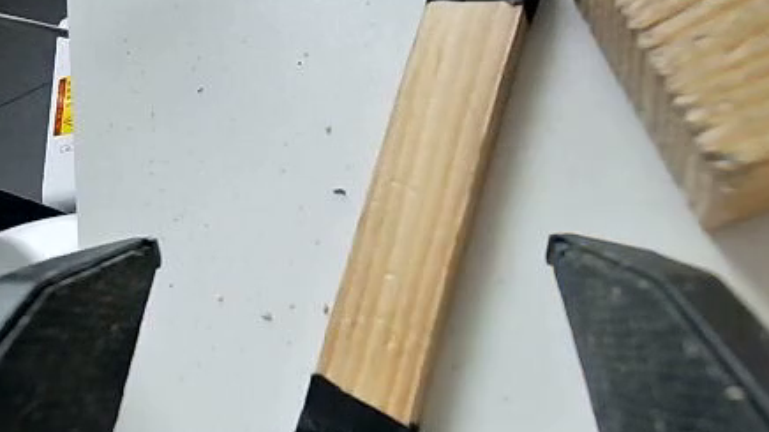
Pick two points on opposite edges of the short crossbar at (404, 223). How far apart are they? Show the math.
True span ≈ 2.7 cm
Endpoints: (363, 212), (465, 240)
Apparent span = √((465 − 363)² + (240 − 212)²) = 106 px
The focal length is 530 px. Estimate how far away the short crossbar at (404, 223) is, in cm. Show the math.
Depth = focal length × true span / apparent span = 530 × 2.7 / 106 = 13.5 cm
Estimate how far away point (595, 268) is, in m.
0.083
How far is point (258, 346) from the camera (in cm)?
14.1
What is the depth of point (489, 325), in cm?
11.9
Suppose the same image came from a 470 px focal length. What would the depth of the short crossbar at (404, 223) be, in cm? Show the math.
Depth = focal length × true span / apparent span = 470 × 2.7 / 106 = 12.0 cm
